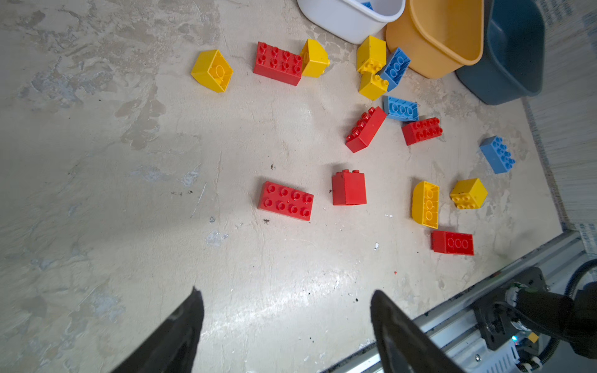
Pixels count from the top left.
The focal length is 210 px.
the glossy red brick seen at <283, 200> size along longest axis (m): 0.064
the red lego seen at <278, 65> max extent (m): 0.062
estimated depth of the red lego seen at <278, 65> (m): 0.278
